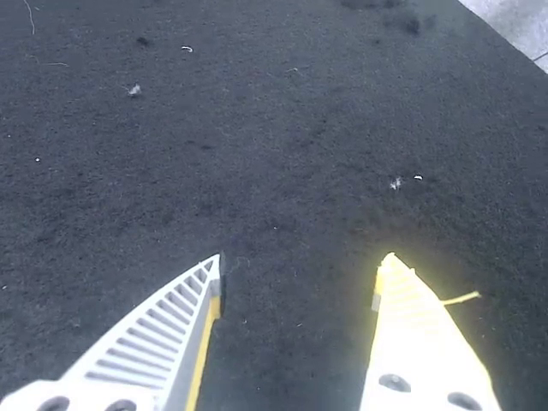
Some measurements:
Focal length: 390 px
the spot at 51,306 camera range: 17.5 centimeters
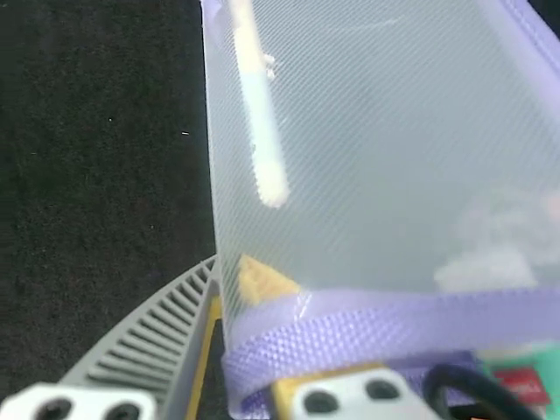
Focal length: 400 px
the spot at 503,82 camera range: 21.1 centimeters
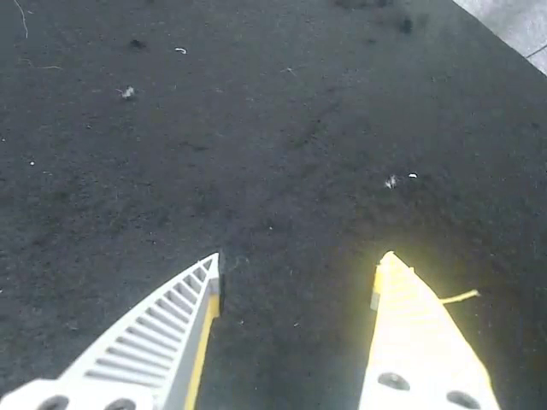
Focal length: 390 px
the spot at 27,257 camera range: 18.6 centimeters
